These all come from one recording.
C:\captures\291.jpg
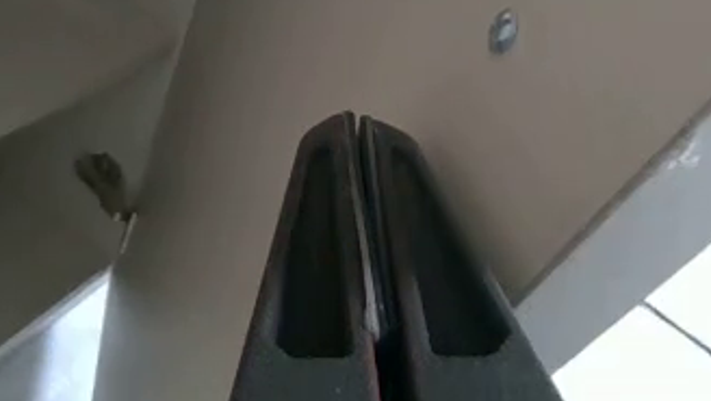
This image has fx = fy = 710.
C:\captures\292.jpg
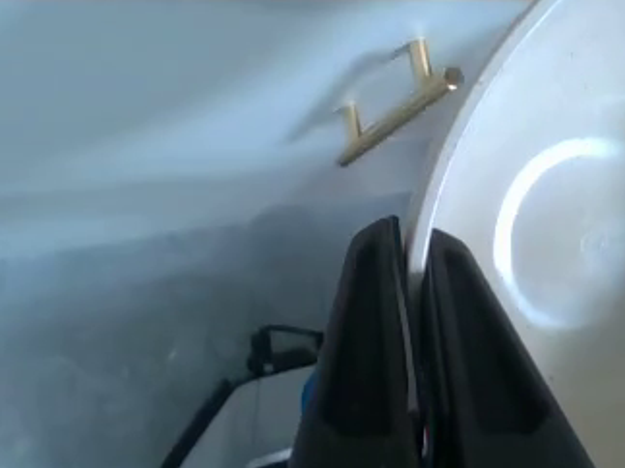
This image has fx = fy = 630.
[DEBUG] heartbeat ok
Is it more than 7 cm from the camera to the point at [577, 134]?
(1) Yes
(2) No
1
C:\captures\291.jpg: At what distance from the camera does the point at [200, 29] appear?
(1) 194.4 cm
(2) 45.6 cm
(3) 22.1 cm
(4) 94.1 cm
2
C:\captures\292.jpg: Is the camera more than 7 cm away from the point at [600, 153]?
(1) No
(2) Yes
2
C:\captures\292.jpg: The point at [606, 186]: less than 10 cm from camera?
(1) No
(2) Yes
1
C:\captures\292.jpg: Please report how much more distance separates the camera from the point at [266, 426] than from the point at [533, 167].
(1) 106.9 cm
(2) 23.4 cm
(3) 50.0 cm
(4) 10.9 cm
3
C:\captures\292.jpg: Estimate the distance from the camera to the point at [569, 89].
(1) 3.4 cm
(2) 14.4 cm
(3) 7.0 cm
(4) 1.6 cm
2
